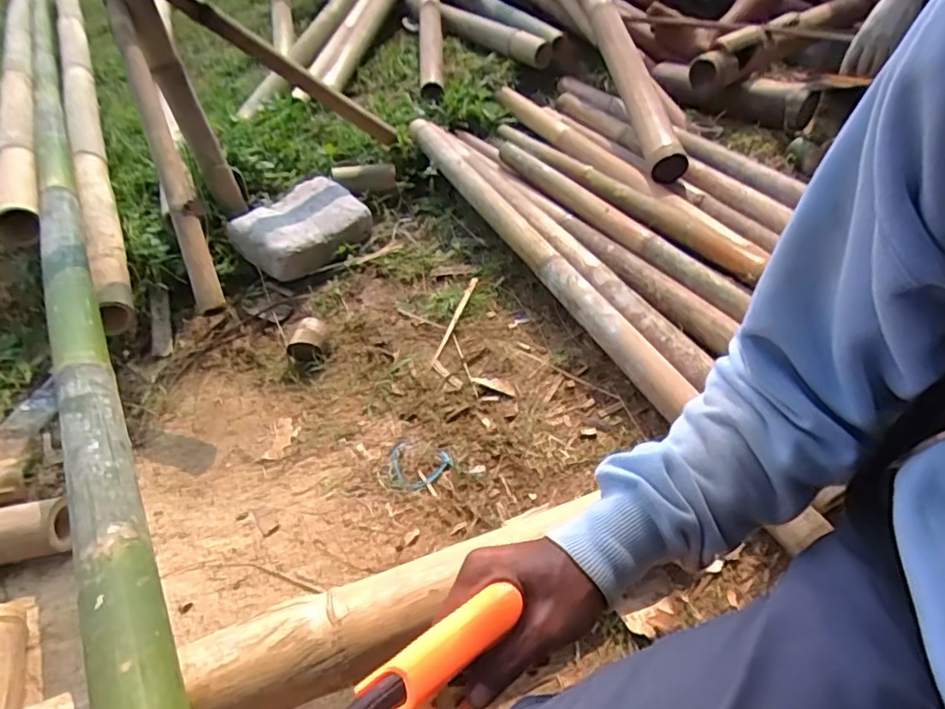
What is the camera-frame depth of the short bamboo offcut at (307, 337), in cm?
101.9
